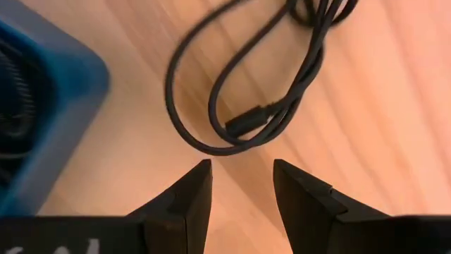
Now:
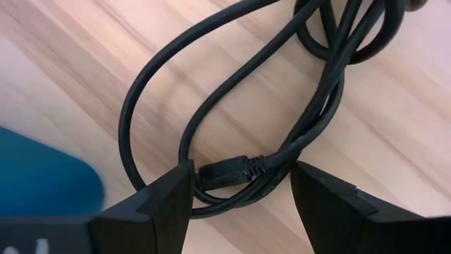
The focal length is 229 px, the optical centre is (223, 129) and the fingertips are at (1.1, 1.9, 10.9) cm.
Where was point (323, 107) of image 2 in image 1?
[311, 65]
